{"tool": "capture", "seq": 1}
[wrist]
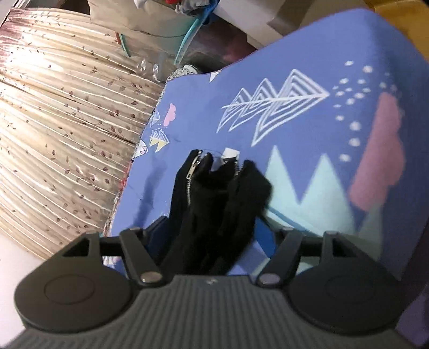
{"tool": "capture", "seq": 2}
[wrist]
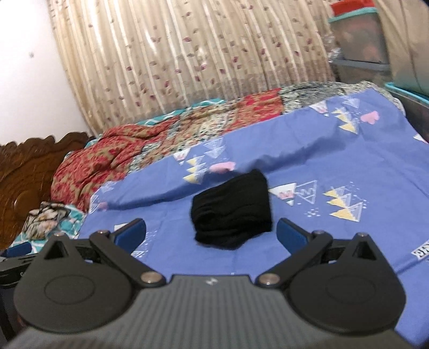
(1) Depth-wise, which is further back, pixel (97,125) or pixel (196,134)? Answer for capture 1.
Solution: pixel (97,125)
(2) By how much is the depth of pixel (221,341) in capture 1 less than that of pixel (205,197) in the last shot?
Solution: 486 mm
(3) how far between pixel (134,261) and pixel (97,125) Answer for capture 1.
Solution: about 1346 mm
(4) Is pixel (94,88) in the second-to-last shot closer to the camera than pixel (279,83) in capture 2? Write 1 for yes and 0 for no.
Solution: 1
